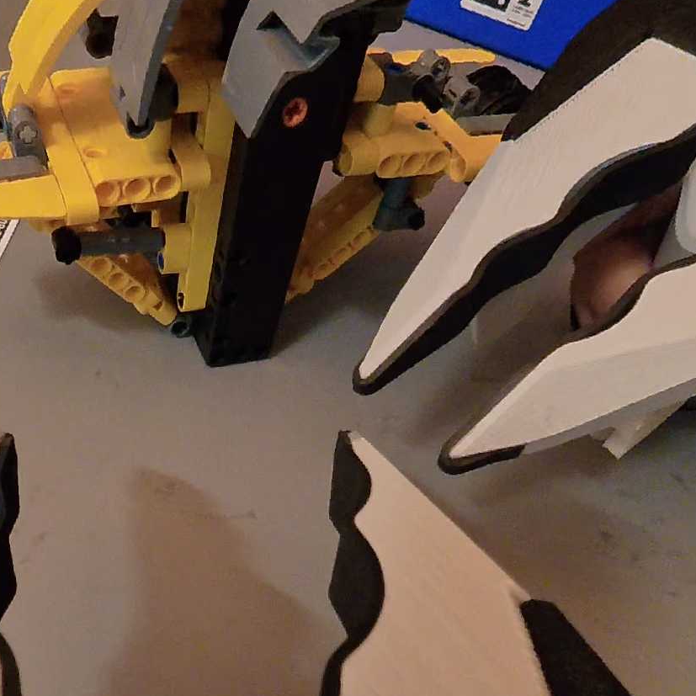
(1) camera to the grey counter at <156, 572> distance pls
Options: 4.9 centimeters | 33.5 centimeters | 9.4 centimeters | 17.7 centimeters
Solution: 17.7 centimeters
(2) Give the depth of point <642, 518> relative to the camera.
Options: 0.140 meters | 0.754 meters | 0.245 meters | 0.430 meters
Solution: 0.245 meters
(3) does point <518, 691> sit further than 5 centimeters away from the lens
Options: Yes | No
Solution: Yes
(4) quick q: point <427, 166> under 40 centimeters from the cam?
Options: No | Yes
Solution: Yes
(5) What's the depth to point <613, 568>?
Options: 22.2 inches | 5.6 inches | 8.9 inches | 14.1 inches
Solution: 8.9 inches
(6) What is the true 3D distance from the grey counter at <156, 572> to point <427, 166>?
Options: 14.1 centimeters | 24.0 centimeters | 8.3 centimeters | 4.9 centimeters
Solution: 14.1 centimeters
